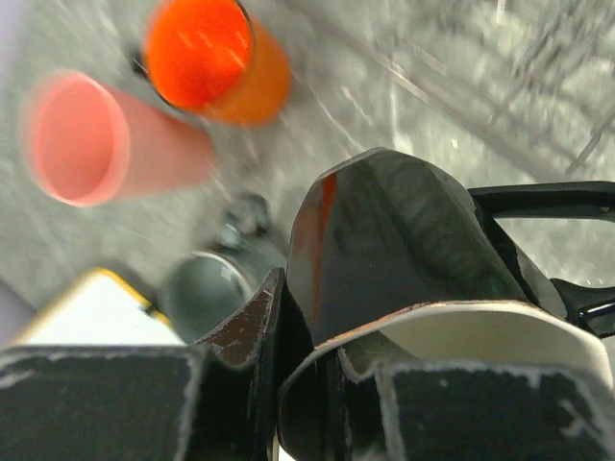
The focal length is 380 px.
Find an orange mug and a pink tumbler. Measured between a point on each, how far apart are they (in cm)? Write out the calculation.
Orange mug: at (214, 62), depth ≈ 33.1 cm
Pink tumbler: at (101, 146), depth ≈ 30.4 cm
Difference across the image ≈ 11.8 cm
Depth difference = 33.1 - 30.4 = 2.7 cm
Total distance = sqrt(difference across the image^2 + depth difference^2) = sqrt(11.8^2 + 2.7^2) = 12.1 cm
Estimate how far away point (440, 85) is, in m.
0.29
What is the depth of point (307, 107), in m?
0.33
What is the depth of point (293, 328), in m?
0.10
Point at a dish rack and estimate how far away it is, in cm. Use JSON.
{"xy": [520, 71], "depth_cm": 27.4}
